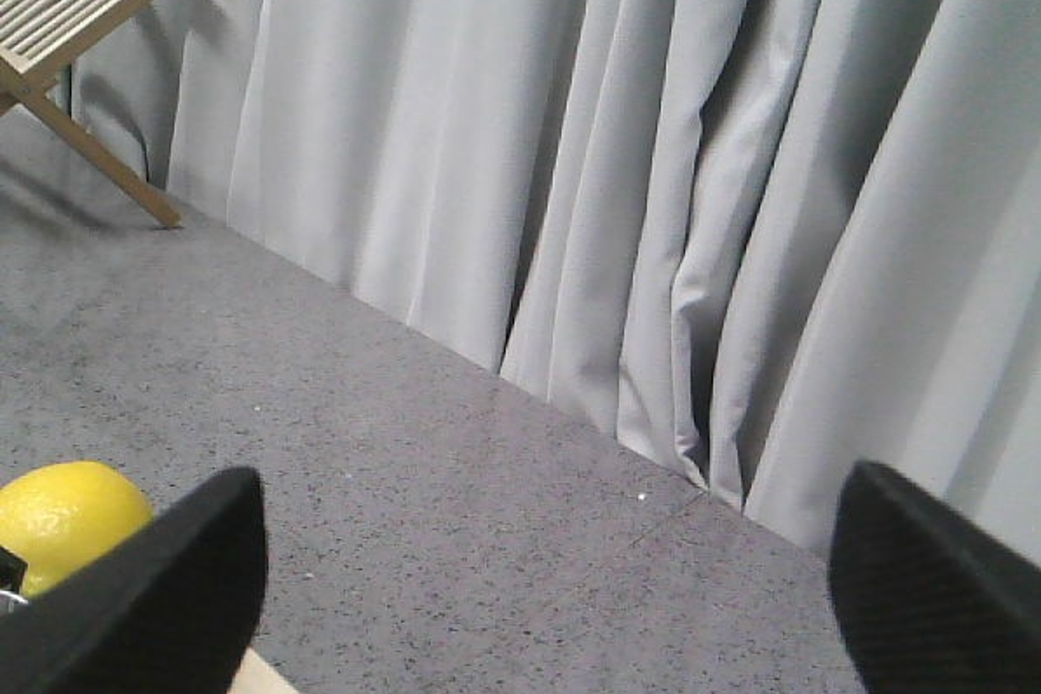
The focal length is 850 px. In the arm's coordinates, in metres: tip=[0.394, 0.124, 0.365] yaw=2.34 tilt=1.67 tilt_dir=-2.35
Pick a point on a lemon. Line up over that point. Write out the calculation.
Lemon: pixel (67, 511)
Going straight down, the gripper lands: below the picture
Gap right in the picture ≈ -0.164 m
Gap up in the picture ≈ 0.194 m
Picture right, in the arm's axes = (cos(yaw), sin(yaw)) = (cos(2.34), sin(2.34)) = (-0.696, 0.718)
Picture up, in the arm's axes = (-sin(yaw), cos(yaw)) = (-0.718, -0.696)
Move = gap right × picture right + gap up × picture up = -0.164 × (-0.696, 0.718) + 0.194 × (-0.718, -0.696) = (-0.025, -0.253) m
New position = tip + move = (0.394, 0.124) + (-0.025, -0.253) = (0.369, -0.129) m
Length of the move = √((-0.025)² + (-0.253)²) = 0.254 m
Lined up before the move (within 0.02 m)? 0.254 ≥ 0.02, so no
